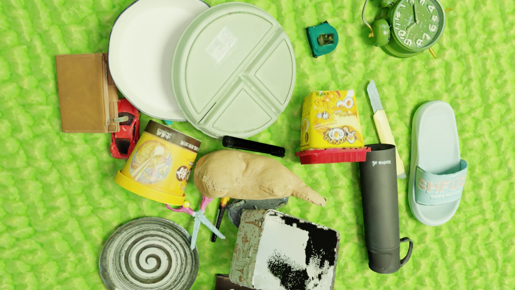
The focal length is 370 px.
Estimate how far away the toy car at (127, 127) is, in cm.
64.0
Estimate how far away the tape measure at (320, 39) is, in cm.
66.7
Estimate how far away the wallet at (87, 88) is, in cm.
60.9
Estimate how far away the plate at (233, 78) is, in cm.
61.6
